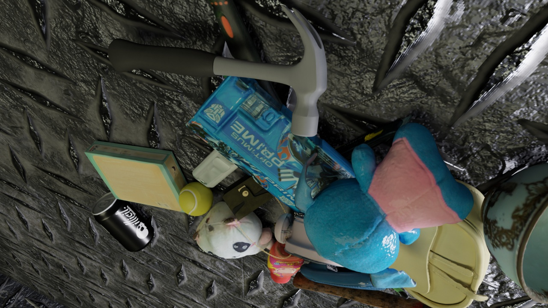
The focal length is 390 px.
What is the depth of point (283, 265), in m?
0.787
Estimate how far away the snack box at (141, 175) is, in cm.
79.4
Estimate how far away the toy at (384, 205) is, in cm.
47.1
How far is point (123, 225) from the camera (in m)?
0.903
